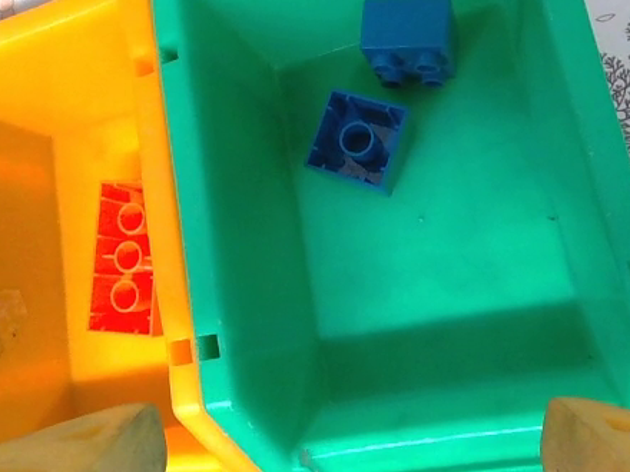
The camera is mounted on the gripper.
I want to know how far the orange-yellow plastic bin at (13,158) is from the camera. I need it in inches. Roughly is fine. I'd estimate 10 inches.
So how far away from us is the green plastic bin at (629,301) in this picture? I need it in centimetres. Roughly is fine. The green plastic bin at (629,301) sits about 12 centimetres away.
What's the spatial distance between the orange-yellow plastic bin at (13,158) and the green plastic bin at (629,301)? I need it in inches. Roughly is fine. Somewhere around 10 inches.
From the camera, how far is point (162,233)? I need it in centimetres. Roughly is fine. It's roughly 17 centimetres from the lens.
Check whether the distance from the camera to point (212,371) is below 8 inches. Yes
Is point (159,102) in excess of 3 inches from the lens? Yes
